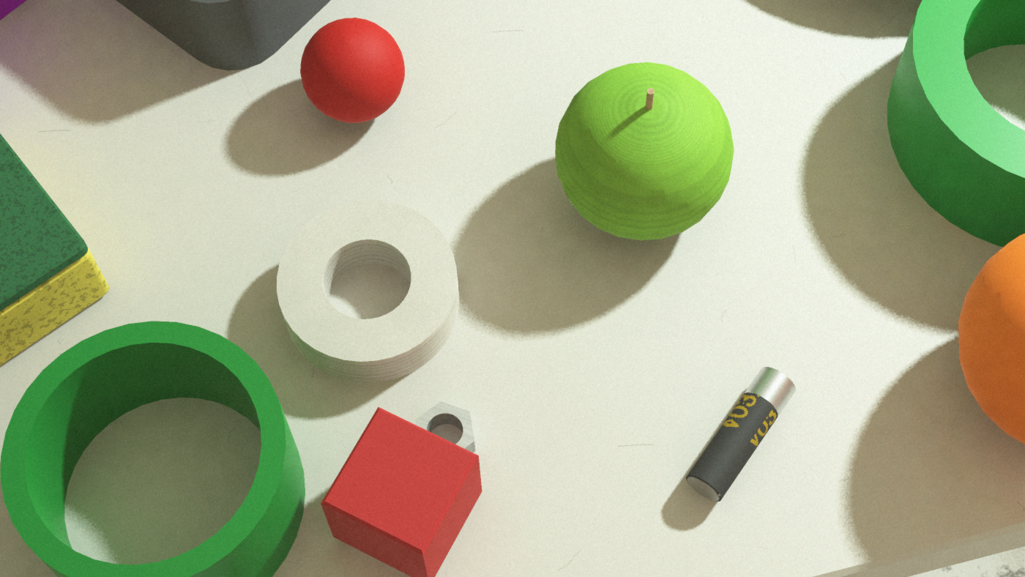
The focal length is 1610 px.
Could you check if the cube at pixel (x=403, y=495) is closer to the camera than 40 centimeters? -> no
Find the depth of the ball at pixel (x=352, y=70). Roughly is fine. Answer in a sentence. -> In camera coordinates, the ball at pixel (x=352, y=70) has a depth of 59 centimeters.
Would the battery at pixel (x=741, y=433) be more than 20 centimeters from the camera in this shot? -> yes
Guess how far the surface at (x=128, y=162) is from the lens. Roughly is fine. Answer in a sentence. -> The surface at (x=128, y=162) sits 62 centimeters from the camera.
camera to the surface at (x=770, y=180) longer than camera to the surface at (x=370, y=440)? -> yes
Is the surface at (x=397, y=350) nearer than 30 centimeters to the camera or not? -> no
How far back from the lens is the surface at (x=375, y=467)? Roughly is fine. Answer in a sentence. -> The camera depth at the surface at (x=375, y=467) is 52 centimeters.
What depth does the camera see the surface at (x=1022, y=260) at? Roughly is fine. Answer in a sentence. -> From where the picture was taken, the surface at (x=1022, y=260) is about 53 centimeters away.
